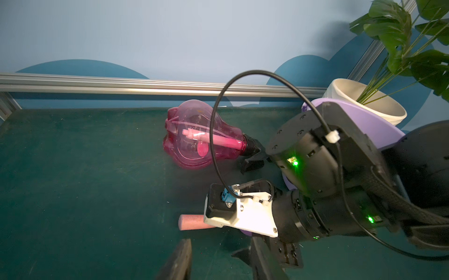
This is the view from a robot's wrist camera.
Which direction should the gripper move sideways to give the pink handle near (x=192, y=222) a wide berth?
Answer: right
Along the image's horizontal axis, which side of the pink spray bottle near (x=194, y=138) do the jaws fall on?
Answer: right
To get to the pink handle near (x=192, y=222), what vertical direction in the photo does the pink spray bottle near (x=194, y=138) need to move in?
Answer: down
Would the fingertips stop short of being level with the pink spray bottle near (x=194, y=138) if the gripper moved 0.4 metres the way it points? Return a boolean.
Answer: false
